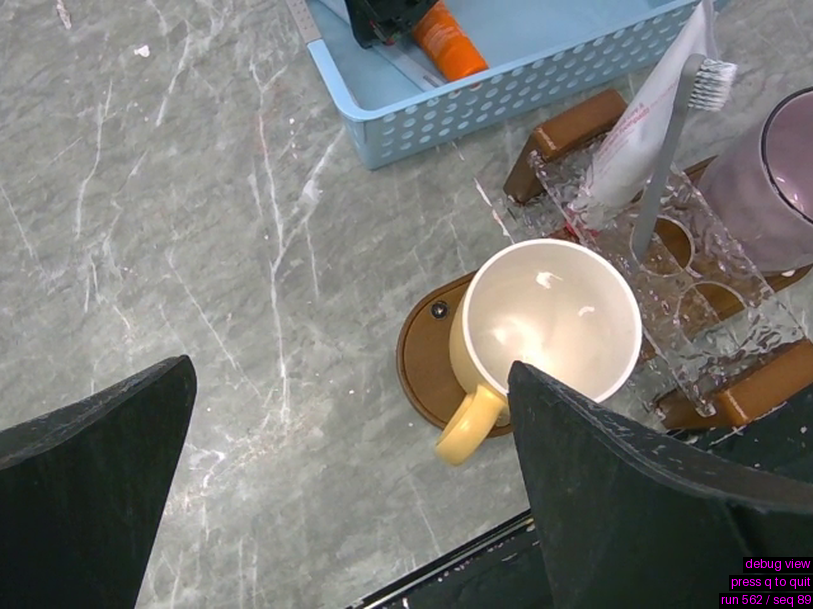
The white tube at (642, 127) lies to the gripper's right.
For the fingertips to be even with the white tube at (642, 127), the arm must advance 15.0 centimeters.
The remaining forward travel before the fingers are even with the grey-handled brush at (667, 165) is 13.0 centimeters.
